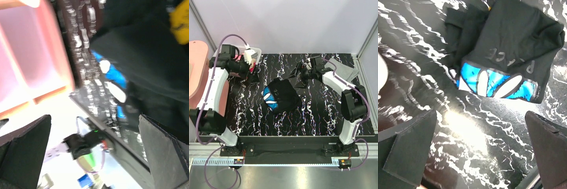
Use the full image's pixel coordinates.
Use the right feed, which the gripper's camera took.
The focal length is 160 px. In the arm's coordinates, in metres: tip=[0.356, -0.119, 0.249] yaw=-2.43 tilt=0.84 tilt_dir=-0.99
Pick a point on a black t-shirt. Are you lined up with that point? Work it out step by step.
Black t-shirt: at (514, 33)
Spot straight below the gripper: (467, 99)
Error right in the image ≈ 0.100 m
Error up in the image ≈ 0.149 m
Image right, in the arm's axes = (cos(yaw), sin(yaw)) = (cos(-2.43), sin(-2.43)) = (-0.757, -0.653)
Image up, in the arm's axes = (-sin(yaw), cos(yaw)) = (0.653, -0.757)
Move = error right × image right + error up × image up = 0.100 × (-0.757, -0.653) + 0.149 × (0.653, -0.757) = (0.022, -0.178) m
Target = tip + move = (0.356, -0.119) + (0.022, -0.178) = (0.378, -0.297) m
Length of the move = √(0.022² + (-0.178)²) = 0.179 m
Lined up (within 0.02 m)? 0.179 ≥ 0.02, so no
